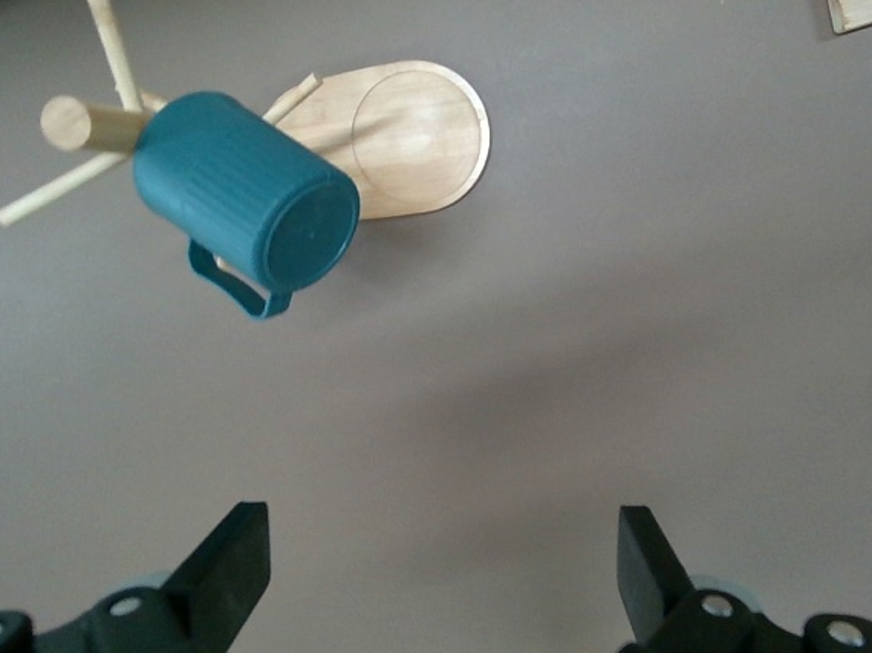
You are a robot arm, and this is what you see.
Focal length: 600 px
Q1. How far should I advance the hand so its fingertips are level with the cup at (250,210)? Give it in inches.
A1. 5.3in

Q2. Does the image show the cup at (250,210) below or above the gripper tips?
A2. above

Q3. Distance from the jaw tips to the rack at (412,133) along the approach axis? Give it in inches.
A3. 15.5in

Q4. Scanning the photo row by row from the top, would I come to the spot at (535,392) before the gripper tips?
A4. yes

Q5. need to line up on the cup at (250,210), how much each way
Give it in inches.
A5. left by 4.1in; up by 3.6in

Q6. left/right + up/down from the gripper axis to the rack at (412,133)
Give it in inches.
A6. left by 2.2in; up by 6.8in

